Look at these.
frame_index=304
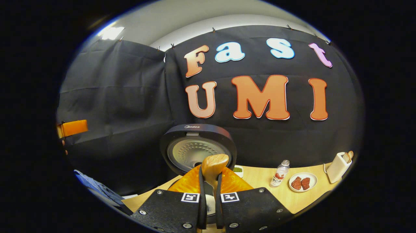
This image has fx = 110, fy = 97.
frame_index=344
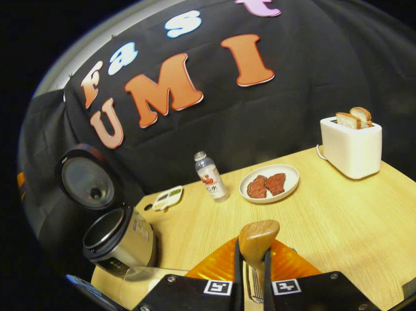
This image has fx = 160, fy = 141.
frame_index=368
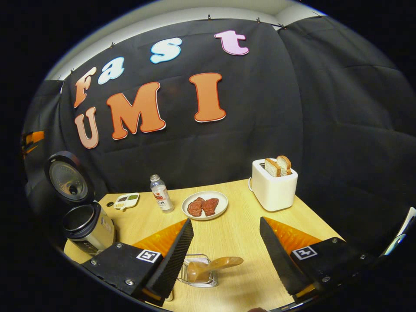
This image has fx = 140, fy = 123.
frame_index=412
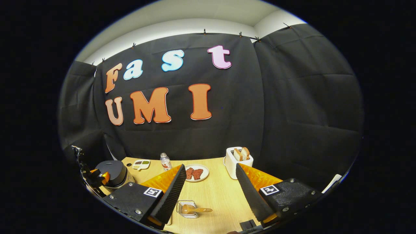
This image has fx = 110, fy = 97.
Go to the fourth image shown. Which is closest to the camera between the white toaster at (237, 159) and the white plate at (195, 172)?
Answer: The white toaster
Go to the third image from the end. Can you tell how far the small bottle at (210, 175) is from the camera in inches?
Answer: 19.7 in
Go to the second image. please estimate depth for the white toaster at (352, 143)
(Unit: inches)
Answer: 10.0 in
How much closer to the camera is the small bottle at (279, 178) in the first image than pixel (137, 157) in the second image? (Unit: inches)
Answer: 21.3 in
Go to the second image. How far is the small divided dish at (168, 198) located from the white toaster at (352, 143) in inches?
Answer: 29.5 in
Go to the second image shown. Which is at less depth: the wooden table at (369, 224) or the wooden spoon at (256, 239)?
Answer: The wooden spoon
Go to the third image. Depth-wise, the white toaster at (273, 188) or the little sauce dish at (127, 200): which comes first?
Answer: The white toaster
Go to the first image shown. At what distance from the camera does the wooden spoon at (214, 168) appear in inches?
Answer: 4.0 in
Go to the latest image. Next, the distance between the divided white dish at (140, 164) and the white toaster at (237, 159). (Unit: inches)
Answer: 30.8 in
